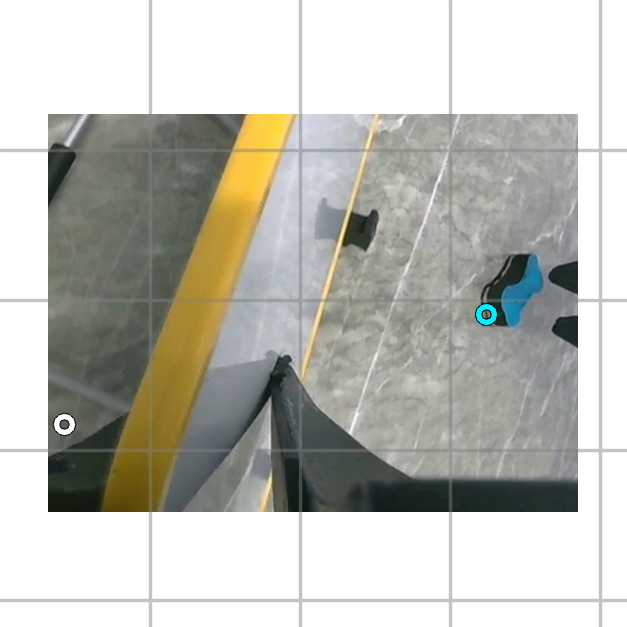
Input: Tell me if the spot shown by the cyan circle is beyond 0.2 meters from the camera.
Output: yes
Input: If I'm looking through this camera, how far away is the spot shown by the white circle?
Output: 0.215 meters
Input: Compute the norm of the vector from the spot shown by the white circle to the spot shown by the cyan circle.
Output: 0.359 meters
